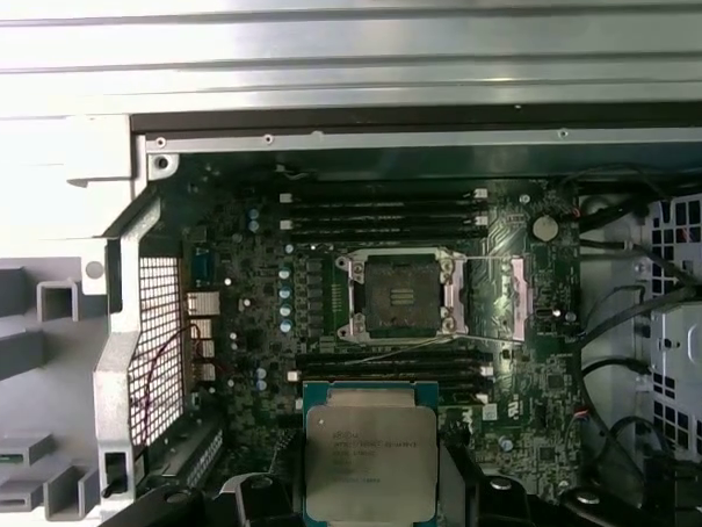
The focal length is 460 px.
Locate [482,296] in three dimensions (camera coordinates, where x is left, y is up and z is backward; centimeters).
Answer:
(-10.4, -2.6, -36.8)

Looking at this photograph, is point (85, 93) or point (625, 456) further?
point (85, 93)

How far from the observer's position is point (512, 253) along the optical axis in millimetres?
368

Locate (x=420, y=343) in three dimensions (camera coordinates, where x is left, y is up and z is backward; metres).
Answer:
(-0.055, -0.063, -0.364)

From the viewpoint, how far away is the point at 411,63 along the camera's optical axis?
1.263ft

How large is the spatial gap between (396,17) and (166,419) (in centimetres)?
35.7

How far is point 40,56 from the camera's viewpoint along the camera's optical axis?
373 millimetres

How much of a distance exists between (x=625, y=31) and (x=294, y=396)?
40.8 centimetres

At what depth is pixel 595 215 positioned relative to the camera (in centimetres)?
37.9

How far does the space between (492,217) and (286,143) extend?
21.1 centimetres

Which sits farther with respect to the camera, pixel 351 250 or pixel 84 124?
pixel 351 250

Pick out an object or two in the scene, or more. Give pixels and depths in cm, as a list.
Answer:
- empty socket (397, 296): 36.4 cm
- cpu (371, 455): 15.0 cm

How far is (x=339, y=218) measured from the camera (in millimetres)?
362

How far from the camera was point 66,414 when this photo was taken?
373mm

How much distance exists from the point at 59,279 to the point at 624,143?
406mm

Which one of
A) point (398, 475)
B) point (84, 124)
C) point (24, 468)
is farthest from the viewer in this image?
point (24, 468)

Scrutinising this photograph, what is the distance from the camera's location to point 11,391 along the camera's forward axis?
1.218ft

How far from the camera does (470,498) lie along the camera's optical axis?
0.11m
